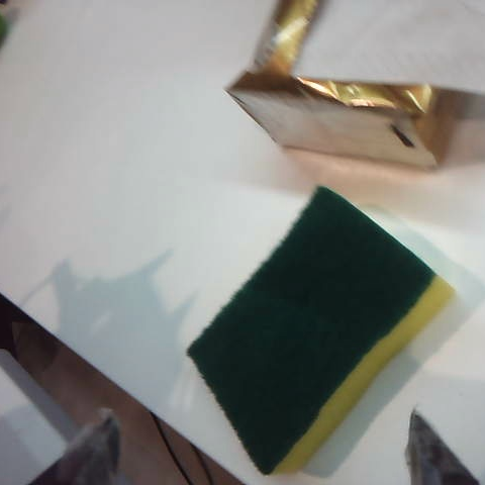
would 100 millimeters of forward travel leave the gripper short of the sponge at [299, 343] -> No
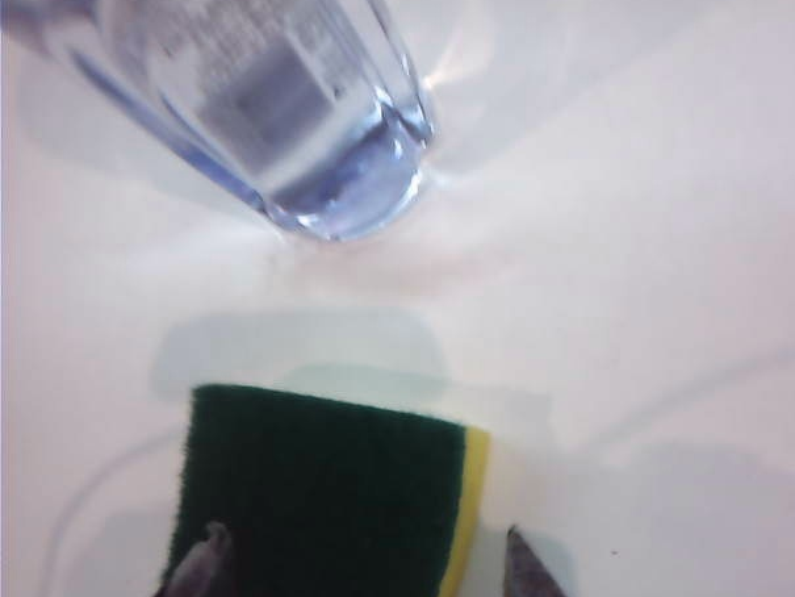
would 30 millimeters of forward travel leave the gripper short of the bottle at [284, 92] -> Yes
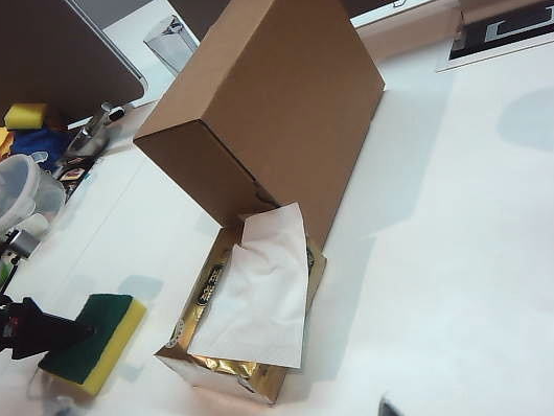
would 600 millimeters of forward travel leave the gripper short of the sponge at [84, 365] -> No
